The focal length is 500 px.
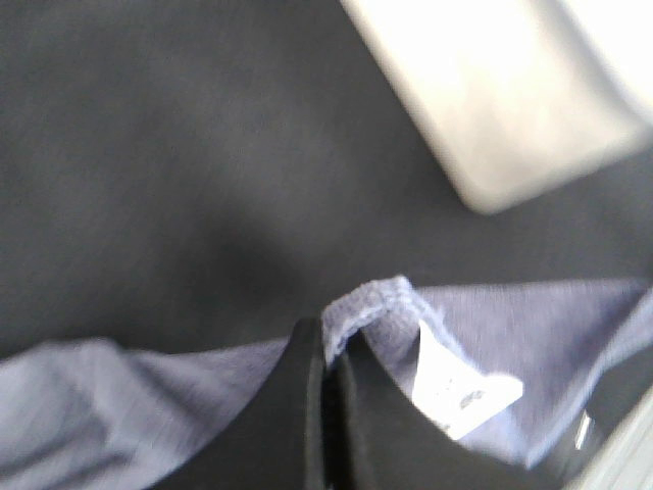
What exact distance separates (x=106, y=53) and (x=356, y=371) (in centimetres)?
45.3

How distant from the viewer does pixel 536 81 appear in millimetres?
389

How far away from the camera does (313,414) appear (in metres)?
0.08

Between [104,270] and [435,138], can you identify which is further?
[435,138]

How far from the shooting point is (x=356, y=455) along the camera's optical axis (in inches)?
2.70

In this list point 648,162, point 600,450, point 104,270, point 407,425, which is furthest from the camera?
point 648,162

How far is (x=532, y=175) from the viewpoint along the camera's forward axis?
44.8 cm

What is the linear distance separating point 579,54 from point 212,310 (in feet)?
1.09

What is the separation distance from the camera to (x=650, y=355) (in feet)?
1.73

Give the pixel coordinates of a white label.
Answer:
(454,388)

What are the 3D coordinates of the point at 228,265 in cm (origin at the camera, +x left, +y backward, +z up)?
(8.3, -43.0, -3.7)

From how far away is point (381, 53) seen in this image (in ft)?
1.77

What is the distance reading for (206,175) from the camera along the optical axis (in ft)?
1.47

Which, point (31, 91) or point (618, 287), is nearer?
point (31, 91)

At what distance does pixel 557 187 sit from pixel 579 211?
0.117 feet

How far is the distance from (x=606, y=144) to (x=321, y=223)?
0.24m

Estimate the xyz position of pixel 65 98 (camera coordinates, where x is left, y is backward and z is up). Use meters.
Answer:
(0.221, -0.433, 0.106)

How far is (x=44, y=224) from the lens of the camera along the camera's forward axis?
398mm
